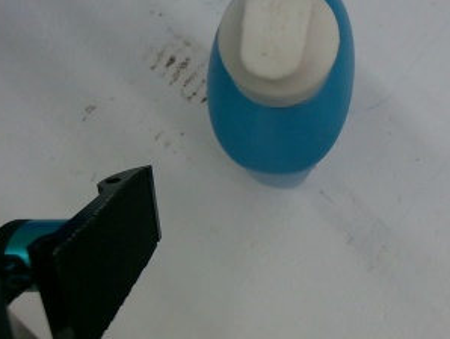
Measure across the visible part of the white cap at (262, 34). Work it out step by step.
True size ≈ 3.0 cm
Edges: (224, 15), (329, 68)
Size in pixels = √((329 − 224)² + (68 − 15)²) = 118 px
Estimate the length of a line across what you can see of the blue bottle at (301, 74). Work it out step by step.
True size ≈ 4.8 cm
Edges: (209, 74), (352, 74)
Size in pixels = 352 − 209 = 143 px
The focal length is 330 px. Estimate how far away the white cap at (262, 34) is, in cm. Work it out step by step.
Distance = focal length × true size / size in pixels = 330 × 3.0 / 118 = 8.4 cm
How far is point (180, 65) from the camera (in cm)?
28.5
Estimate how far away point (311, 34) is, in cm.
7.8
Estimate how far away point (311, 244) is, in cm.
26.7
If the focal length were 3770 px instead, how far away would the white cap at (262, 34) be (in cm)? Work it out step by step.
Distance = focal length × true size / size in pixels = 3770 × 3.0 / 118 = 95.8 cm
